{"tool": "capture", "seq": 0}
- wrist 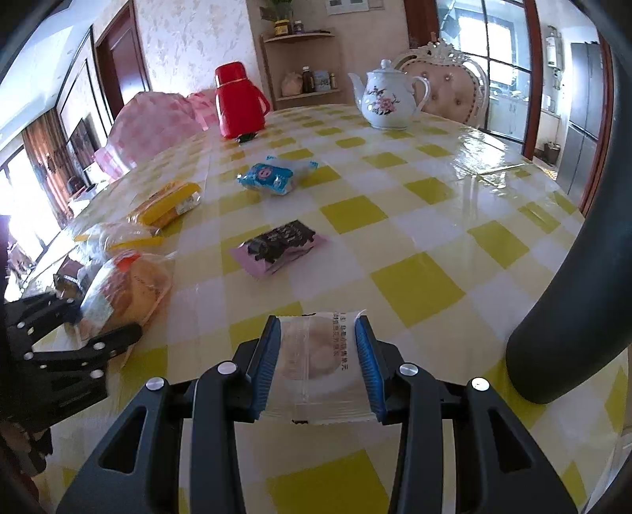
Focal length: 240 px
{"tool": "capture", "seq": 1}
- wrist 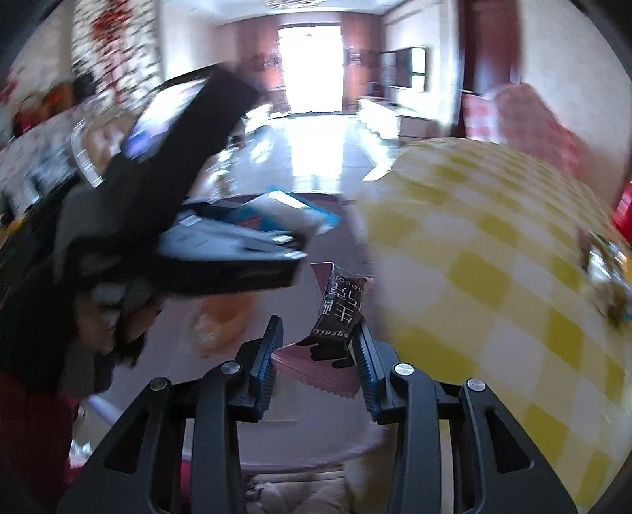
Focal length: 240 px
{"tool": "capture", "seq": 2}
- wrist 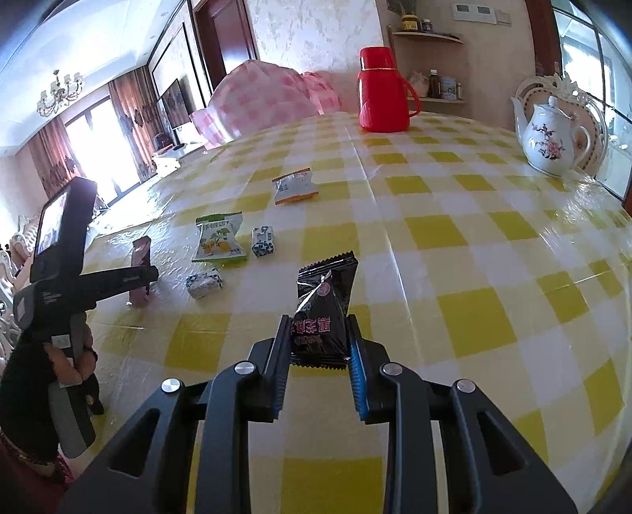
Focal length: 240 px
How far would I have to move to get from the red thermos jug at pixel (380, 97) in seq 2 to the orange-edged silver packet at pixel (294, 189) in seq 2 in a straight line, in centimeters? Around 39.2 centimeters.
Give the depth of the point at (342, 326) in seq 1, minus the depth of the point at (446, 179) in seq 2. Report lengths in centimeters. -20.6 centimeters.
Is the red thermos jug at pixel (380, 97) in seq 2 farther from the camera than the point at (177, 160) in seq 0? No.
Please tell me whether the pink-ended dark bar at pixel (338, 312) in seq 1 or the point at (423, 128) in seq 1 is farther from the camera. The point at (423, 128) in seq 1.
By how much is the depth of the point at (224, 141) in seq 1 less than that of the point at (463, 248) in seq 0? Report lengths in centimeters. 10.4 centimeters.
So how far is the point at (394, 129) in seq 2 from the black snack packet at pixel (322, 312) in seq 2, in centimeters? Around 57.3 centimeters.
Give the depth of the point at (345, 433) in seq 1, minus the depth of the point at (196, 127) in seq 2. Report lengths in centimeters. -89.9 centimeters.
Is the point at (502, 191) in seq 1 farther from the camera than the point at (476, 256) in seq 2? Yes.
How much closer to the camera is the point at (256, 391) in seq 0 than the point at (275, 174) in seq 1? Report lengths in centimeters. 221.3 centimeters.
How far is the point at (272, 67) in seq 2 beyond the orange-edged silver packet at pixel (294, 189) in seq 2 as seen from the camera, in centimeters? Around 67.1 centimeters.
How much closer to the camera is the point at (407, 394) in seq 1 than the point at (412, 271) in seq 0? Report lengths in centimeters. 11.6 centimeters.
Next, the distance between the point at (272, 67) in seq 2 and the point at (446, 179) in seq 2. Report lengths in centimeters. Around 122.6 centimeters.
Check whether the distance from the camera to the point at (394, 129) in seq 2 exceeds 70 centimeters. No.
